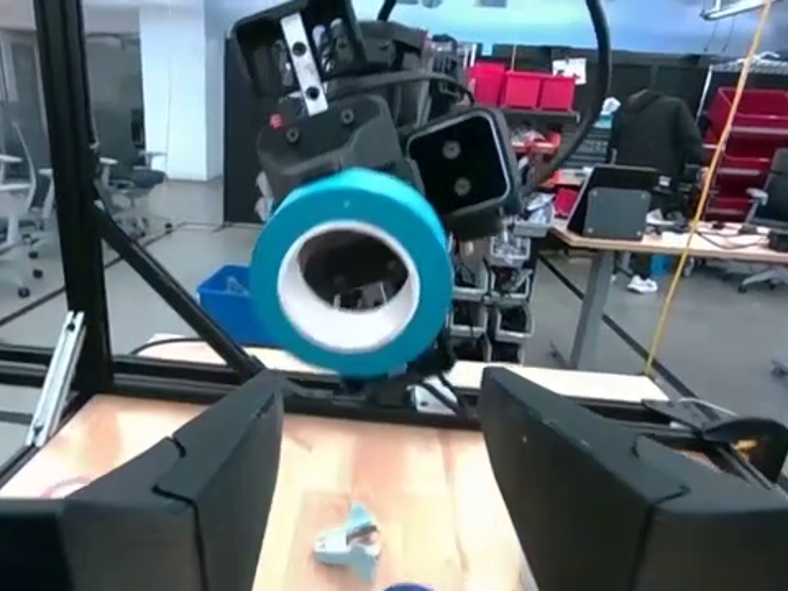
What distance along the pointing axis separates the jaws from the blue tape roll at pixel (361, 343)? (Unit: inches)
2.3 in
